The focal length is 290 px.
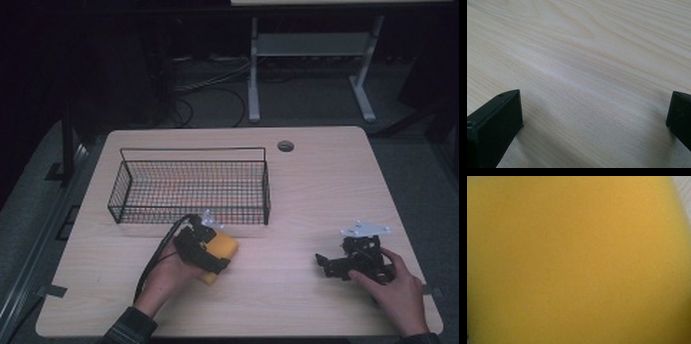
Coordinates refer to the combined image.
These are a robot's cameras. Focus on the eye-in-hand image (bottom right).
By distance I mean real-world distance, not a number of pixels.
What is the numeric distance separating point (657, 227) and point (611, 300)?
0.025 m

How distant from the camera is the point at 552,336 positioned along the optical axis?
75 millimetres

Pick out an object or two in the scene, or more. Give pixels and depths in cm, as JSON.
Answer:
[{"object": "sponge", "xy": [579, 282], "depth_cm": 7.7}]

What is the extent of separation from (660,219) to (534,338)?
48mm

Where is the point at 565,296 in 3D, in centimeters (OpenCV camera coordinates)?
(-0.4, 1.0, 7.6)

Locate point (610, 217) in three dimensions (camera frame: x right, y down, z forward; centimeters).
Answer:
(0.9, -1.2, 8.1)

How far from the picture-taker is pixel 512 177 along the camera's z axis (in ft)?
0.261

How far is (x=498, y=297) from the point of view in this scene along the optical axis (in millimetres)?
75

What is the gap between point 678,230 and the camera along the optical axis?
8.4cm

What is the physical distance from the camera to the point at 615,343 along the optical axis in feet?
0.250

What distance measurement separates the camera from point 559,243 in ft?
0.256

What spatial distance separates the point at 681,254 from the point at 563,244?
33 millimetres

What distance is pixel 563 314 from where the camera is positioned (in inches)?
2.97

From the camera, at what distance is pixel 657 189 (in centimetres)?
8.5
